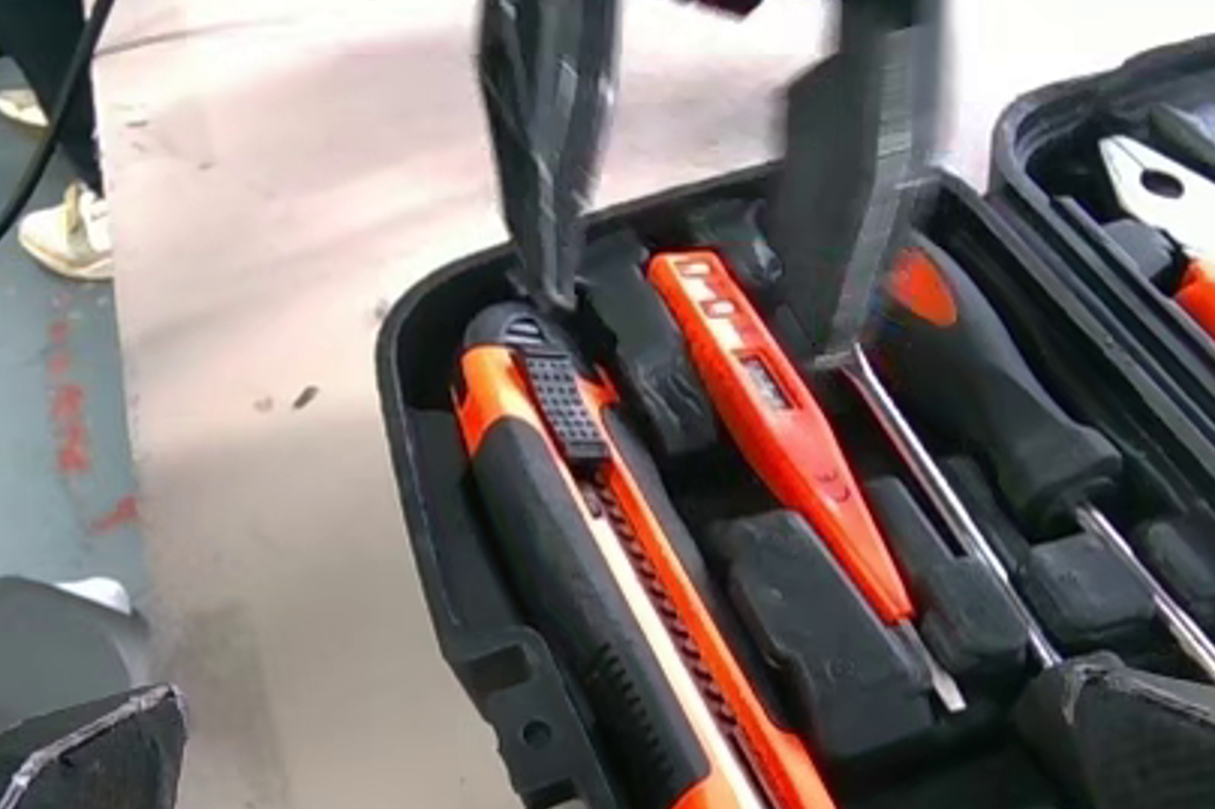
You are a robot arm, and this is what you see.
- Can you tell how far the tester screwdriver is from the camera? A rough figure will do.
- 23 cm
- How wide is the tester screwdriver where the fingers would close on it? A rough figure will do.
- 2 cm
